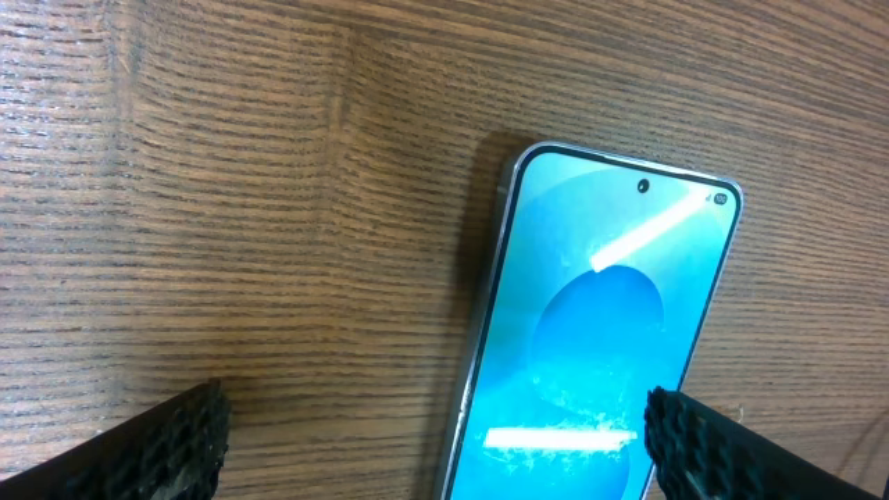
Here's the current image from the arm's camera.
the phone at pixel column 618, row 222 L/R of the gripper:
right
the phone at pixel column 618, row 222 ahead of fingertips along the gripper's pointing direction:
3.2 centimeters
